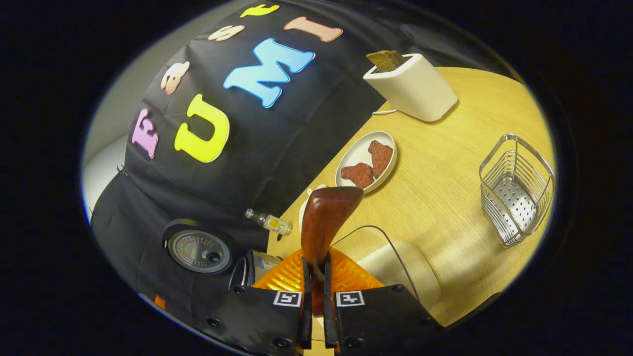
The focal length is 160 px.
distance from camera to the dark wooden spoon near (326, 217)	0.087 meters.
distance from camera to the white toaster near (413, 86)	0.218 meters.
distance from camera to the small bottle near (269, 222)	0.564 meters.
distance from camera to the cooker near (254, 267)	0.285 meters.
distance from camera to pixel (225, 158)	0.696 meters.
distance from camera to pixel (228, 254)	0.383 meters.
